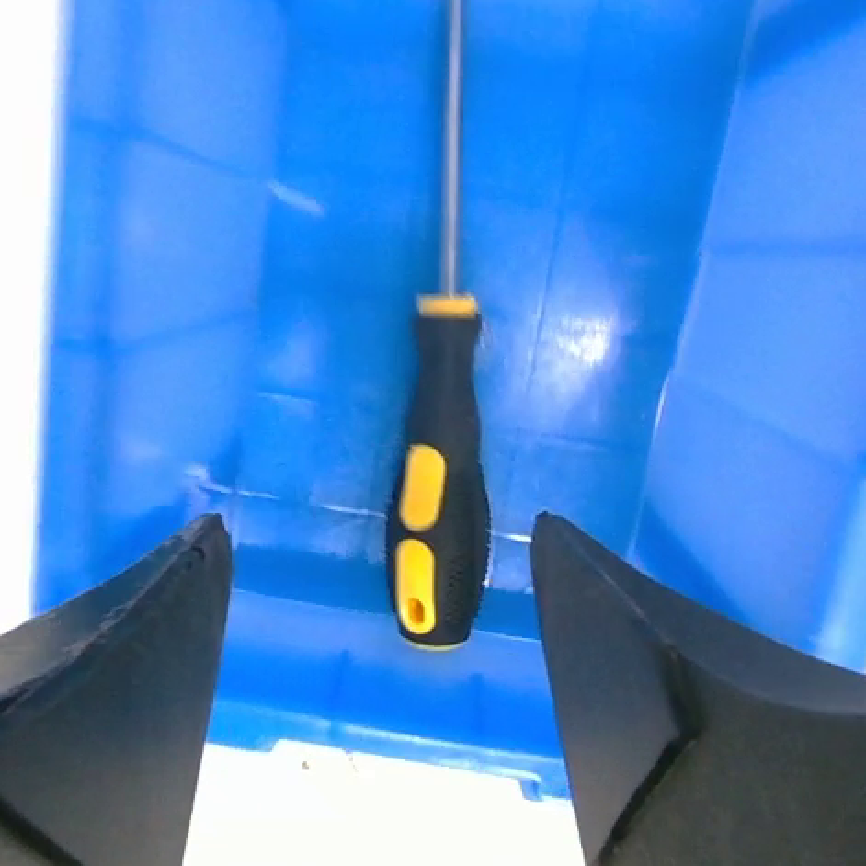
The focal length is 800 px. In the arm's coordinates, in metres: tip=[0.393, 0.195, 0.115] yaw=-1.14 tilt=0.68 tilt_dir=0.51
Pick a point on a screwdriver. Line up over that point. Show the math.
Screwdriver: pixel (436, 528)
Going straight down, the gripper lands at: (406, 443)
Offset right in the image ≈ 0.009 m
Offset up in the image ≈ -0.023 m
Image right, in the arm's axes = (cos(yaw), sin(yaw)) = (cos(-1.14), sin(-1.14)) = (0.418, -0.909)
Image up, in the arm's axes = (-sin(yaw), cos(yaw)) = (0.909, 0.418)
Move = offset right · image right + offset up · image up = 0.009 · (0.418, -0.909) + (-0.023) · (0.909, 0.418) = (-0.017, -0.018) m
Target = tip + move = (0.393, 0.195) + (-0.017, -0.018) = (0.376, 0.177) m
Distance to move = √((-0.017)² + (-0.018)²) = 0.025 m
Already lined up (within 0.02 m)? 0.025 ≥ 0.02, so no
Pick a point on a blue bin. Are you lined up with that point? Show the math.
Blue bin: pixel (749, 151)
Going straight down, the gripper lands at: (406, 443)
Offset right in the image ≈ 0.090 m
Offset up in the image ≈ 0.081 m
Image right, in the arm's axes = (cos(yaw), sin(yaw)) = (cos(-1.14), sin(-1.14)) = (0.418, -0.909)
Image up, in the arm's axes = (-sin(yaw), cos(yaw)) = (0.909, 0.418)
Move = offset right · image right + offset up · image up = 0.090 · (0.418, -0.909) + 0.081 · (0.909, 0.418) = (0.111, -0.048) m
Target = tip + move = (0.393, 0.195) + (0.111, -0.048) = (0.504, 0.147) m
Distance to move = √(0.111² + (-0.048)²) = 0.121 m
Lined up (within 0.02 m)? 0.121 ≥ 0.02, so no
